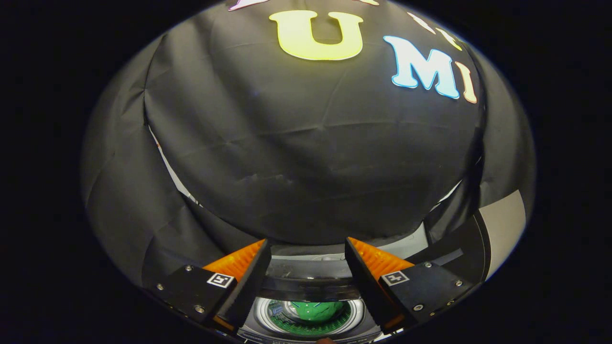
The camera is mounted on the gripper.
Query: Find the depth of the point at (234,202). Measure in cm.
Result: It's about 59.5 cm away.
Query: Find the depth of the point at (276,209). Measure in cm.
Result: It's about 67.7 cm away.
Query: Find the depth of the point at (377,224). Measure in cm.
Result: It's about 85.6 cm away.
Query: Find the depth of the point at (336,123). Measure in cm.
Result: It's about 50.4 cm away.
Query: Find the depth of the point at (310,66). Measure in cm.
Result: It's about 37.5 cm away.
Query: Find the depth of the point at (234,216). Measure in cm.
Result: It's about 64.1 cm away.
